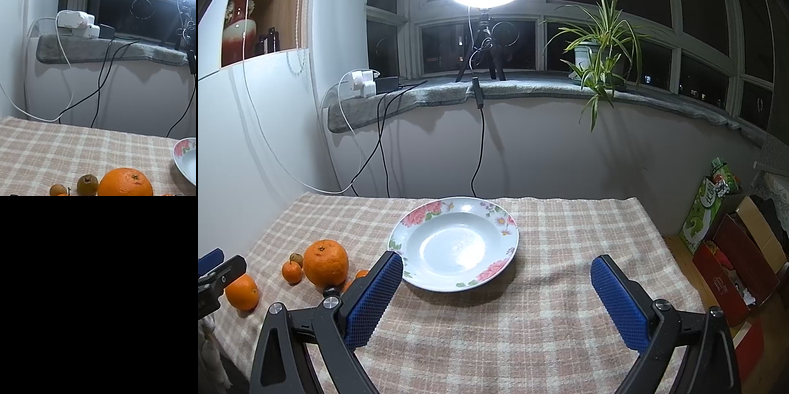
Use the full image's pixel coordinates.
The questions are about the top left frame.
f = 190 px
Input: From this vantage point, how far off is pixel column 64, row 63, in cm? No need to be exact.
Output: The camera is 55 centimeters from pixel column 64, row 63.
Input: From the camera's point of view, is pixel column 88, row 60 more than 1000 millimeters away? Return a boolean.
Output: false
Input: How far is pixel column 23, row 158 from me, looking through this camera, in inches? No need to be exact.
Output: 12 inches.
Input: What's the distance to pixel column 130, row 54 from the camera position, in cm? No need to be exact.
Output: Depth: 52 centimeters.
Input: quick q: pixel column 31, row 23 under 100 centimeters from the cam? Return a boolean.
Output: true
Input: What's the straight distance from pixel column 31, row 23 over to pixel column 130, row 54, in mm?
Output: Roughly 318 millimeters.
